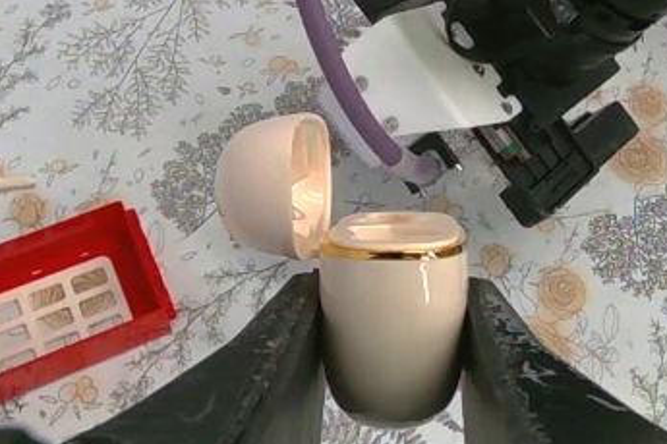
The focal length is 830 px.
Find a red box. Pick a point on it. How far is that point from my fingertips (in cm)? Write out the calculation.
Where the fingertips would meet: at (391, 297), depth ≈ 14.9 cm
Red box: at (101, 232), depth ≈ 42.0 cm
Ahead = object depth - fingertip depth = 42.0 - 14.9 = 27.1 cm
Right of the fingertips ≈ -15.1 cm
Down from the fingertips ≈ 0.2 cm
Total distance = √(ahead² + right² + down²) = √(27.1² + (-15.1)² + 0.2²) = 31.0 cm
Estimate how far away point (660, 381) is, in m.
0.434
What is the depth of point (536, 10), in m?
0.339
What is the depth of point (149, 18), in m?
0.510
